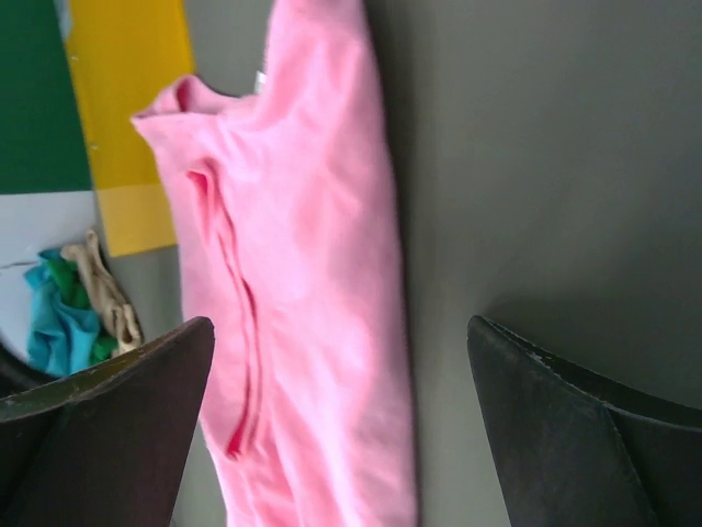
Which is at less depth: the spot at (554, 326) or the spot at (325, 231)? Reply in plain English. The spot at (554, 326) is in front.
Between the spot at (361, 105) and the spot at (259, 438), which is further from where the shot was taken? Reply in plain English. The spot at (259, 438), I'd say.
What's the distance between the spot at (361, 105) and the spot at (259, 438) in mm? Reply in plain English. Approximately 196 millimetres.
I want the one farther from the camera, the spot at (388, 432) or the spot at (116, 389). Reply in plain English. The spot at (388, 432) sits farther back.
